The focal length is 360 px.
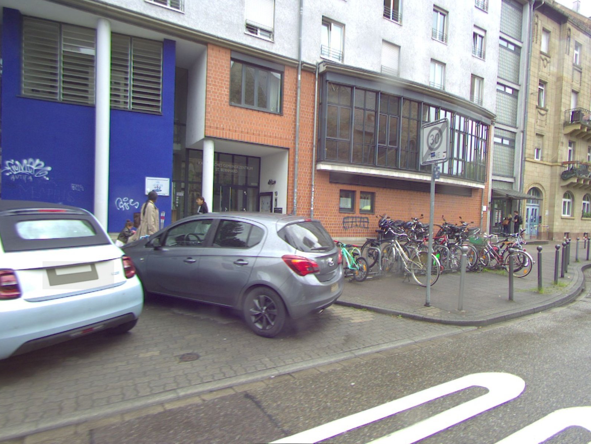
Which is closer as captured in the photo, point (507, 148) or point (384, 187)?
point (384, 187)

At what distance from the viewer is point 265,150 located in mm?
16365

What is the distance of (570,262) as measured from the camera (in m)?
13.4

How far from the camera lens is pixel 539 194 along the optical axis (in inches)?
1056

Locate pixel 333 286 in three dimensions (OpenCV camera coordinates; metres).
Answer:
(0.52, 0.87, 5.07)

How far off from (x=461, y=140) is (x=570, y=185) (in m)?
29.4

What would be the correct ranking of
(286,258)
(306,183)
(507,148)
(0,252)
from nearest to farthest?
(0,252) < (286,258) < (306,183) < (507,148)

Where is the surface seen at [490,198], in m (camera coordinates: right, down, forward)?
(12.86, -1.47, 24.07)

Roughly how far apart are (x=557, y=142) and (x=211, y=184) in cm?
2574

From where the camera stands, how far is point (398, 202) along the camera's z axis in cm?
1903

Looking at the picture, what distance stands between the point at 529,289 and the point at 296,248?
5.98m

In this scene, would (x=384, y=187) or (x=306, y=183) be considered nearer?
(x=306, y=183)

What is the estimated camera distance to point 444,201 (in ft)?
69.0

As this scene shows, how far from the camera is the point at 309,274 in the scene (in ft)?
14.9

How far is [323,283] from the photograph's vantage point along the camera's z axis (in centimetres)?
477

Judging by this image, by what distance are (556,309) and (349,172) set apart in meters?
11.6

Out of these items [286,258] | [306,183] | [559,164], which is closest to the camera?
[286,258]

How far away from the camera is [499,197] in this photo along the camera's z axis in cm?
2461

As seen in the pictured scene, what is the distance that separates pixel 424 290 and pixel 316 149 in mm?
10751

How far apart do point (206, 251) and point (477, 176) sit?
68.7 ft

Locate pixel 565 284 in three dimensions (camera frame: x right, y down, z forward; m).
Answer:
(6.35, 1.42, 8.58)

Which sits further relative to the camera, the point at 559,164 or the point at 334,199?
the point at 559,164

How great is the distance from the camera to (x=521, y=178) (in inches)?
997
